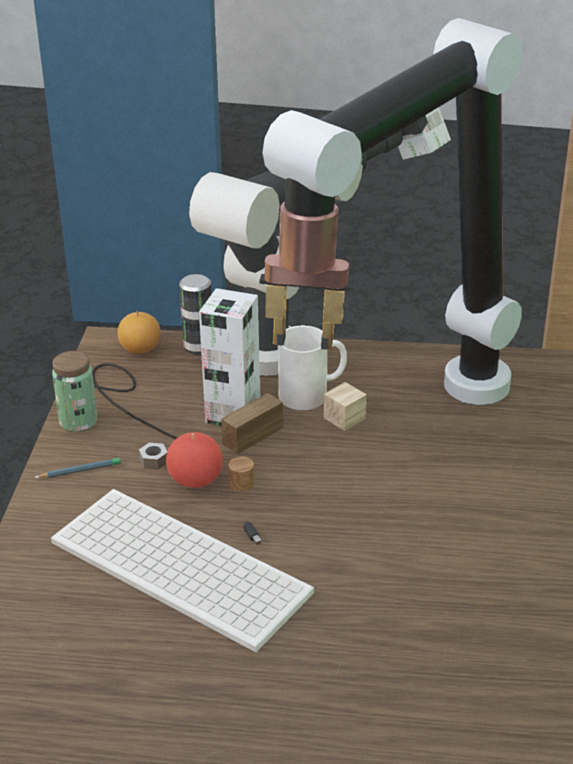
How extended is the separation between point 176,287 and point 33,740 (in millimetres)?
2490

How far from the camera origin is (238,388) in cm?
193.0

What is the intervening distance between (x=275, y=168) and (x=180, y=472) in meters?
0.51

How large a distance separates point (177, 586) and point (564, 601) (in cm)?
51.4

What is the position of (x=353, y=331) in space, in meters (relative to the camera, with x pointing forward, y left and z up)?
(3.913, -0.209, 0.158)

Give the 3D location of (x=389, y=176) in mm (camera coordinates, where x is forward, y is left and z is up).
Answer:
(4826, -399, 793)

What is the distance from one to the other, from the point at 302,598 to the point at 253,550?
0.416 feet

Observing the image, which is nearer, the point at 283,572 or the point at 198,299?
the point at 283,572

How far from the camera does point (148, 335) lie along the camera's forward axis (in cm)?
212.0

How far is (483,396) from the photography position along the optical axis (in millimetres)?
2011

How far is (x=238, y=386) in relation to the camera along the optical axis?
1.93 m

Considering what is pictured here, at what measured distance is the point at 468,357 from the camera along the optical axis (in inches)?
78.94

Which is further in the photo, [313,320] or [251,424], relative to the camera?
[313,320]

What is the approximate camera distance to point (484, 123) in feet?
5.66

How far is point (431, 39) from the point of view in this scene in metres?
5.09

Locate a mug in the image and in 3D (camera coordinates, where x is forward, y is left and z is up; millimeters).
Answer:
(305, 368), at (1972, -30, 22)

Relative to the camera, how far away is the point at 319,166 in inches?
58.12

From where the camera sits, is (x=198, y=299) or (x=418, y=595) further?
(x=198, y=299)

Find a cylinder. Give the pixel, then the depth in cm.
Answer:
[241, 474], 183.3 cm
